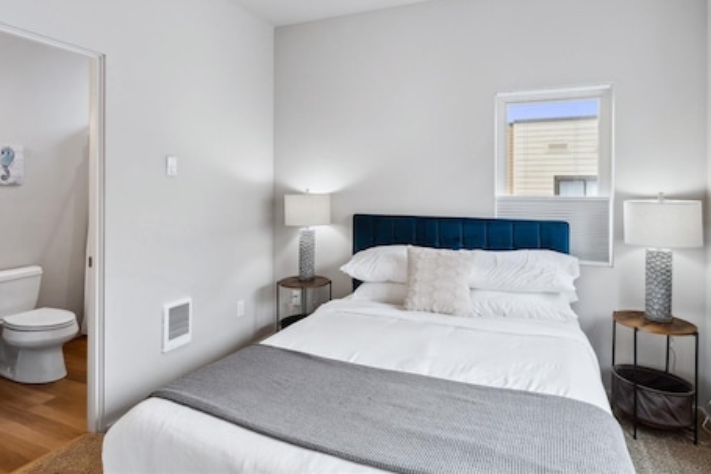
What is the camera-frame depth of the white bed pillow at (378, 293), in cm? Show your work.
Edge pixels: (355, 289), (405, 296)
Actual size parallel to the image plane ≈ 33.4 cm
Size in pixels = sqrt((405 - 355)^2 + (296 - 289)^2) = 50 px
Focal length ≈ 430 px
Distance = focal length * actual size / size in pixels = 430 * 33.4 / 50 = 287.2 cm
